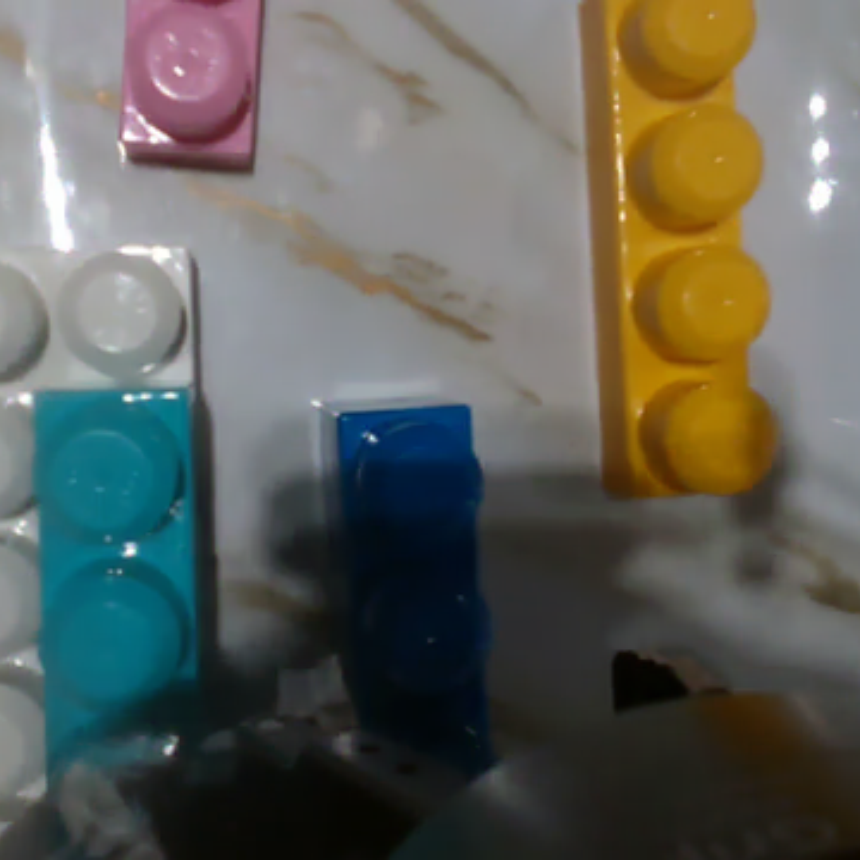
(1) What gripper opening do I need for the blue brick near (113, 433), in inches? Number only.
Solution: 1.3
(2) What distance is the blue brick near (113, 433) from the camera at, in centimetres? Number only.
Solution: 21.4
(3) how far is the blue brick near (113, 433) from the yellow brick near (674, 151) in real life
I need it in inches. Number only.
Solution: 5.6
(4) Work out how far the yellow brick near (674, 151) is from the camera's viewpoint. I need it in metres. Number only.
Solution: 0.249
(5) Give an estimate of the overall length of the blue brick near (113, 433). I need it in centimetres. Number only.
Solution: 7.1
